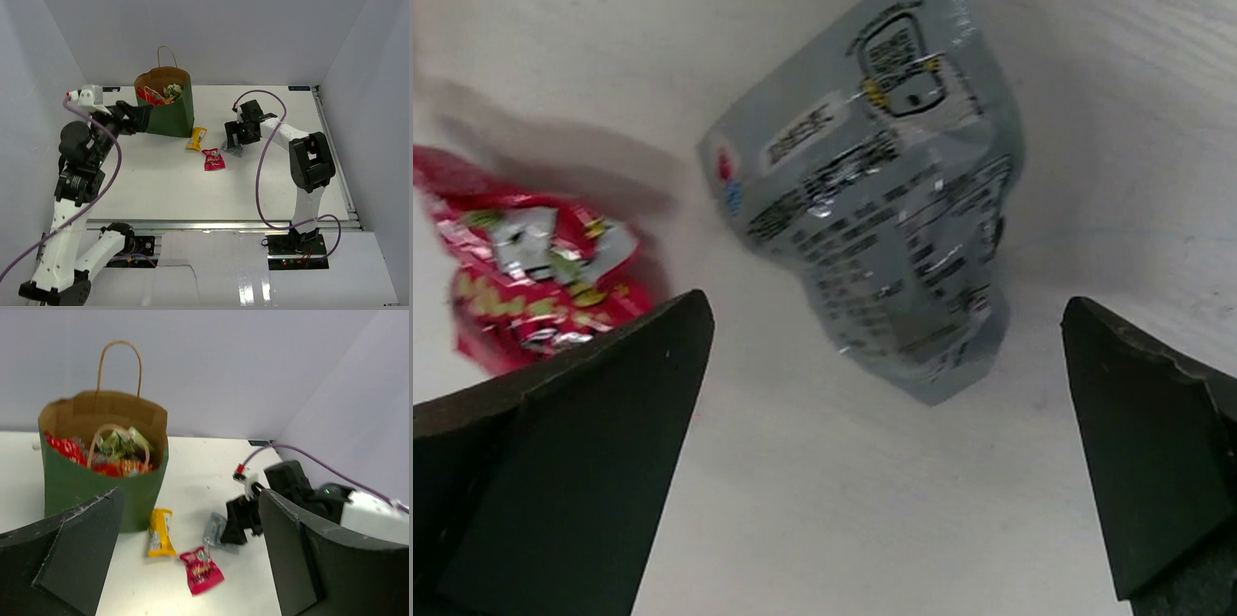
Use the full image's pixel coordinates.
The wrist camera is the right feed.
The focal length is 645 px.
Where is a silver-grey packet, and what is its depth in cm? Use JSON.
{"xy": [880, 207], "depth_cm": 14.5}
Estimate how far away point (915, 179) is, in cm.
14.0
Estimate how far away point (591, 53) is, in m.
0.173
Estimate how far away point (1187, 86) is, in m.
0.146
